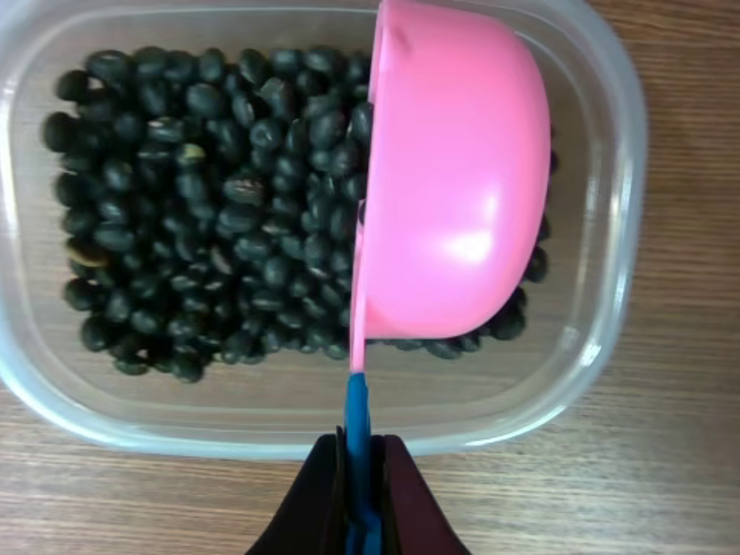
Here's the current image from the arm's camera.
**Does the bowl at <457, 406> lie left or right of the jaws? Reply in plain English.**
It's right for the bowl at <457, 406>.

**How far does the arm still need to advance before the fingertips are even with the bowl at <457, 406>? No need to be exact. Reply in plain English.**
Around 10 centimetres to go.

